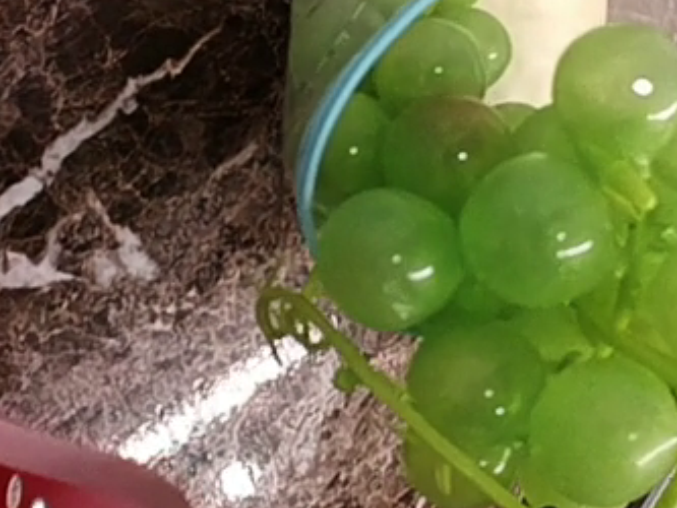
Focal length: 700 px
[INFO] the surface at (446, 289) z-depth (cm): 11
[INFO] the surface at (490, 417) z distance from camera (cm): 10
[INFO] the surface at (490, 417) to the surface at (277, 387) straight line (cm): 11
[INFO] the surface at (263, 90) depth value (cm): 20
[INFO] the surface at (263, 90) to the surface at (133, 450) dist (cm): 11
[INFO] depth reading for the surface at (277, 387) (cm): 21
